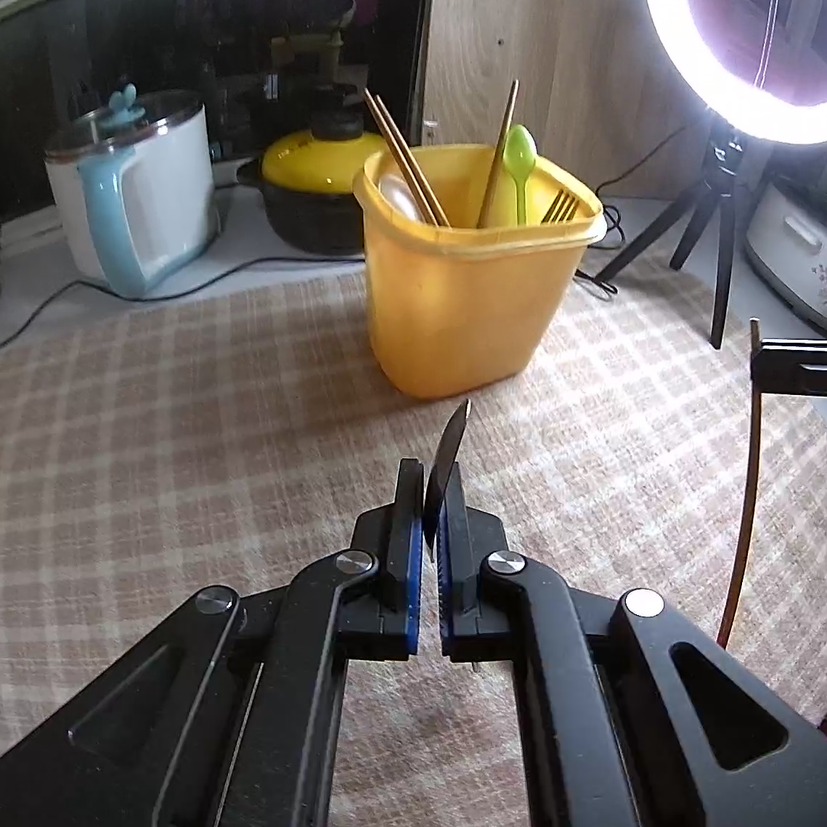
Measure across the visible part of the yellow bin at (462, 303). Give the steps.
Actual span ≈ 17.3 cm
Opposite edges: (472, 145), (498, 379)
Span in pixels = √((498 - 472)² + (379 - 145)²) = 235 px
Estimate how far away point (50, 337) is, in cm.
31.0
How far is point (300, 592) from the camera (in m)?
0.071
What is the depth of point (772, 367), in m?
0.137
